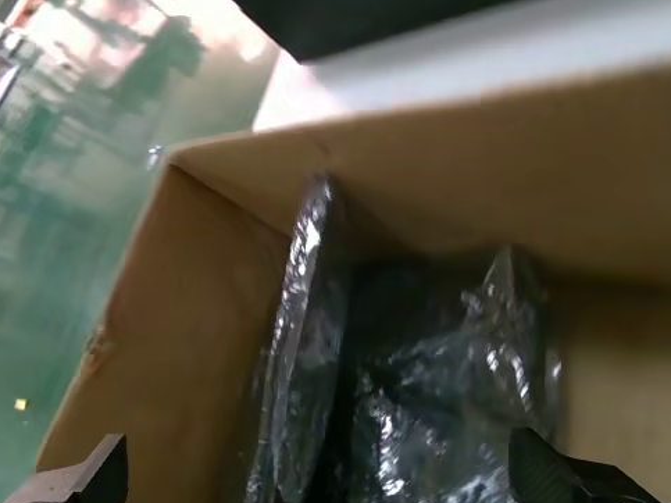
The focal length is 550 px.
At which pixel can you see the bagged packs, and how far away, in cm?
[442, 431], 27.5 cm

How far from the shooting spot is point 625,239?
0.761 ft

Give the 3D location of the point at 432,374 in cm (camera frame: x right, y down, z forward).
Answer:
(4.9, 6.2, 28.5)

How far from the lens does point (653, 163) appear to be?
178 mm

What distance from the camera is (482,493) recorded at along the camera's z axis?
0.837 ft

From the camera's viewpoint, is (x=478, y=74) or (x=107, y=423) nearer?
(x=107, y=423)

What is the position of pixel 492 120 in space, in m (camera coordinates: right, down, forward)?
(0.052, -0.043, 0.181)

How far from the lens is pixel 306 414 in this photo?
0.250 meters

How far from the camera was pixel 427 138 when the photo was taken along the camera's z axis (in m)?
0.203

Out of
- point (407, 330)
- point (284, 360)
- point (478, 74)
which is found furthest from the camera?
point (478, 74)

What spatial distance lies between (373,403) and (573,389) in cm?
10.0

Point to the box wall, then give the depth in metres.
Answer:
(207, 348), 0.321 metres

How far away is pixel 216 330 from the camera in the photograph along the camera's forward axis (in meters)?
0.324

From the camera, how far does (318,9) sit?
46.0 cm

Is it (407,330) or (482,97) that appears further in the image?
(407,330)

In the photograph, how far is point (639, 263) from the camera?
0.817 feet

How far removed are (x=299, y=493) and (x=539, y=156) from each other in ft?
0.572

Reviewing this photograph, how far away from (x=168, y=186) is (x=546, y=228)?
193 millimetres

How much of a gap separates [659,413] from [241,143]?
224 millimetres
